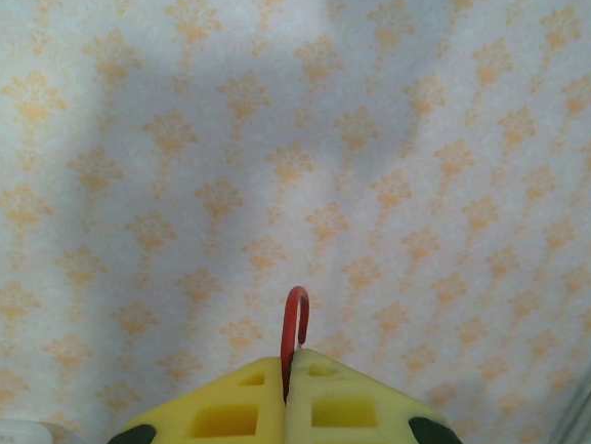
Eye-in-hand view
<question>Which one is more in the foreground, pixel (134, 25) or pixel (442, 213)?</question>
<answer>pixel (134, 25)</answer>
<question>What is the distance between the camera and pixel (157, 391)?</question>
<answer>approx. 55.6 cm</answer>
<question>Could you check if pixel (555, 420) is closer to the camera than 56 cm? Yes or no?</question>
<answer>no</answer>
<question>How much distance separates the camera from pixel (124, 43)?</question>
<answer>approx. 41.8 cm</answer>
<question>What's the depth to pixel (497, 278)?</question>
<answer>approx. 61.2 cm</answer>
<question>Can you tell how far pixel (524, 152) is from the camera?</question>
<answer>approx. 55.3 cm</answer>
